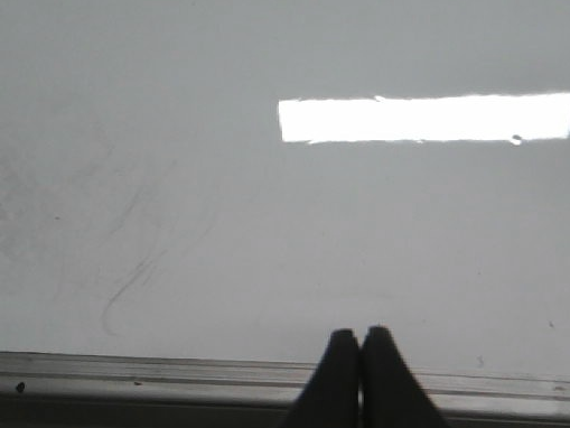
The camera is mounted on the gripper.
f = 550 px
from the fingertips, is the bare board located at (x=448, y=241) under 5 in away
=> No
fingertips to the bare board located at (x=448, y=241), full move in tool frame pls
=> Right: 1.8 in, down: 1.5 in, forward: 6.1 in
